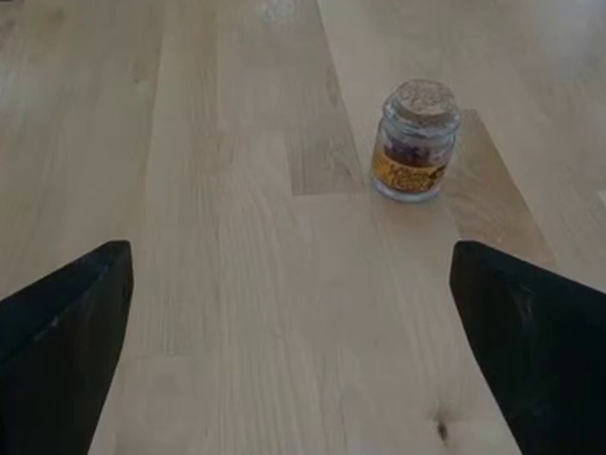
left or right the small cork-topped spice jar = Right
